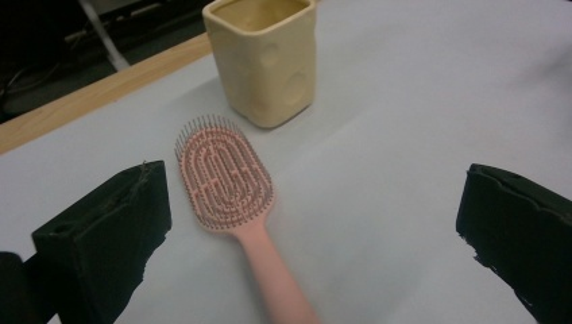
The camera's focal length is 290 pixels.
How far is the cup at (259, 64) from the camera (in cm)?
28.4
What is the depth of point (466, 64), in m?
0.363
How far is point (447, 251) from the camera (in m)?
0.223
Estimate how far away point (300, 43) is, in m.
0.257
